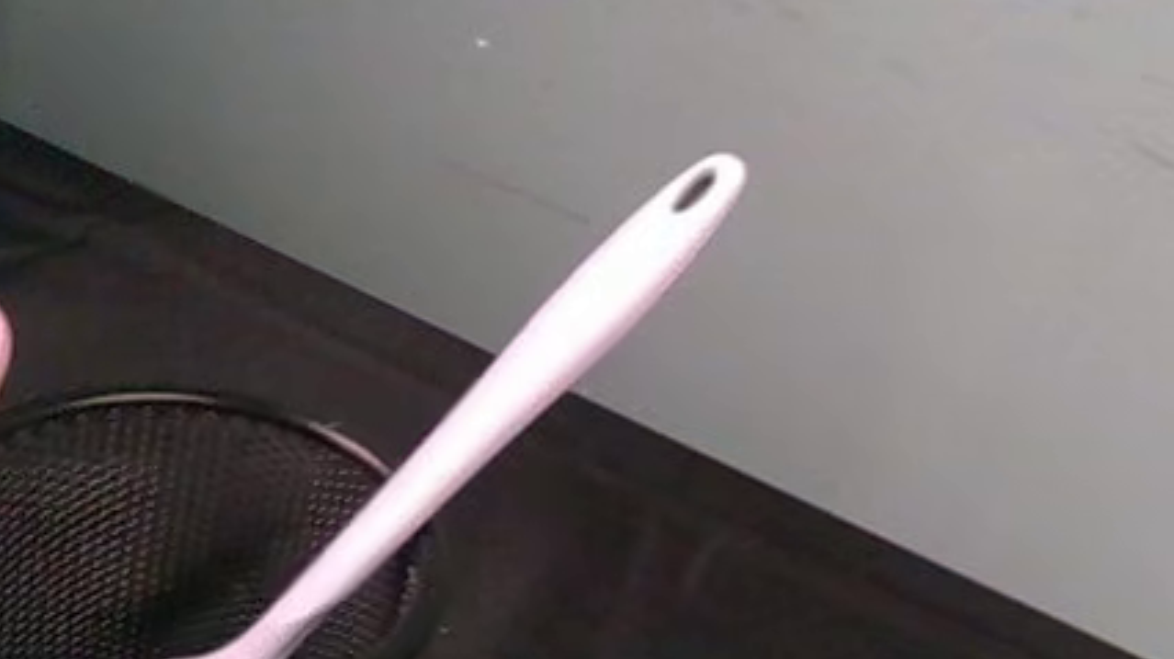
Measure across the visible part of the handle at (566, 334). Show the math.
Actual size ≈ 13.6 cm
Edges: (247, 655), (740, 161)
Size in pixels = √((740 − 247)² + (655 − 161)²) = 698 px
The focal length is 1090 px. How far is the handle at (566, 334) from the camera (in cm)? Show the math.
Distance from the camera = focal length × actual size / size in pixels = 1090 × 13.6 / 698 = 21.2 cm
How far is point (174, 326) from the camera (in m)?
0.411
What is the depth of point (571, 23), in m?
0.715
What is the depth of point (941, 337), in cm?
72.0
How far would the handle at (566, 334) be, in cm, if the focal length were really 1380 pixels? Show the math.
Distance from the camera = focal length × actual size / size in pixels = 1380 × 13.6 / 698 = 26.9 cm
